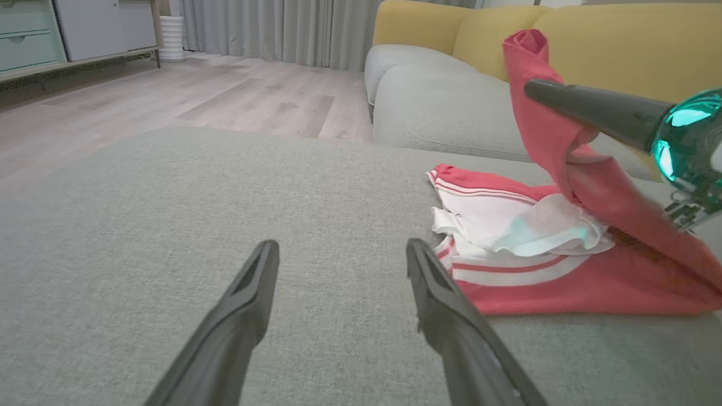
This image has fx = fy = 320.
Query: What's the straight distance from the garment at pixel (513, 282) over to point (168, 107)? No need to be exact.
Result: 77 in
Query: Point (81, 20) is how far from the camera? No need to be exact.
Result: 67 in
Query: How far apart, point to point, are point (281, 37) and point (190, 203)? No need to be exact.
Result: 143 in
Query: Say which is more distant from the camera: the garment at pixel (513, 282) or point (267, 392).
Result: the garment at pixel (513, 282)
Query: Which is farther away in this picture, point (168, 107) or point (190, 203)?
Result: point (168, 107)
